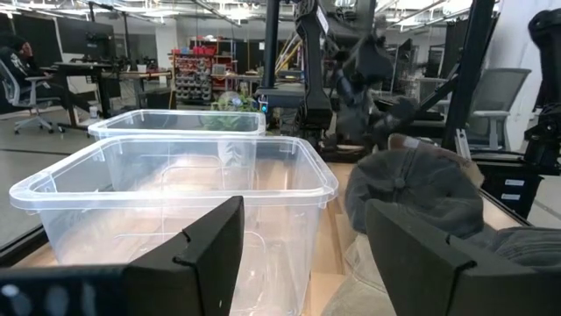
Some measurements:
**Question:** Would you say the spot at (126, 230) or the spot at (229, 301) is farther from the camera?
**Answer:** the spot at (126, 230)

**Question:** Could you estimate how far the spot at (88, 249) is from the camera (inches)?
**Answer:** 8.1 inches

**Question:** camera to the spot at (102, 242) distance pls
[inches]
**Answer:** 8.1 inches

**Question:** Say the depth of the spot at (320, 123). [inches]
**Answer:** 28.1 inches

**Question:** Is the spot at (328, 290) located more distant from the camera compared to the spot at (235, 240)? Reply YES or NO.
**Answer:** YES

